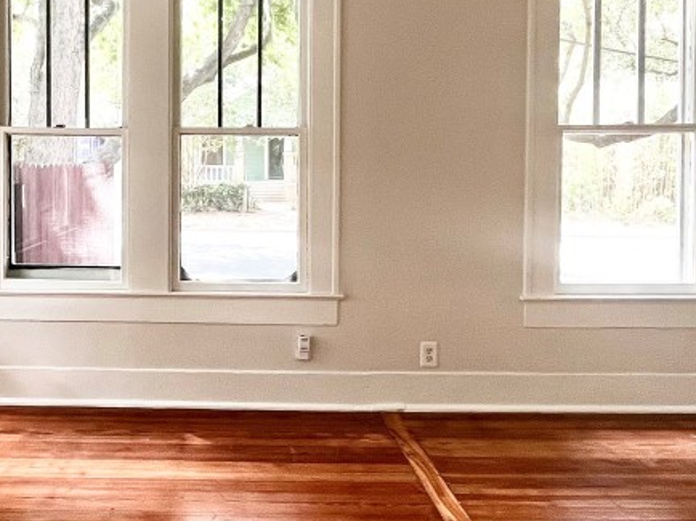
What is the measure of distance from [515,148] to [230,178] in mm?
1409

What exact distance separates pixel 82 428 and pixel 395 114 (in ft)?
6.89

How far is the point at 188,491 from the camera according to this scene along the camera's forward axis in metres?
2.55

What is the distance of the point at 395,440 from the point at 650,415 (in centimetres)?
134

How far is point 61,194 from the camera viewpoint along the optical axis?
3292 mm

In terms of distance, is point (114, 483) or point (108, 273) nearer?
point (114, 483)

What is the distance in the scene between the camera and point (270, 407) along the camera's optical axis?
11.4 ft

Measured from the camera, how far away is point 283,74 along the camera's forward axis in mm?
3359

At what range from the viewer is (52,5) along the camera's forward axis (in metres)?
3.12

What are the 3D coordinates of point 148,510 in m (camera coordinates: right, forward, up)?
(-0.71, 2.38, -0.85)

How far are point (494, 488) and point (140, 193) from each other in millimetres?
1996

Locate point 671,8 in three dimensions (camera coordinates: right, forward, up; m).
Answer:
(1.55, 3.64, 1.27)

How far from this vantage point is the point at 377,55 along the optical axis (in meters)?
3.36

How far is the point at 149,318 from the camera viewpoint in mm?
3368

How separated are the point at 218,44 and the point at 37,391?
1981 millimetres

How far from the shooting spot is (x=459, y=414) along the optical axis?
11.7 feet

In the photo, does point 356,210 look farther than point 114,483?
Yes

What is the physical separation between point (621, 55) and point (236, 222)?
2.08m

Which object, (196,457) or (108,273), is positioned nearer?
(196,457)

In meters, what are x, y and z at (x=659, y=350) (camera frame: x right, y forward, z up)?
(1.46, 3.80, -0.40)

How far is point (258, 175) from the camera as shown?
342 cm
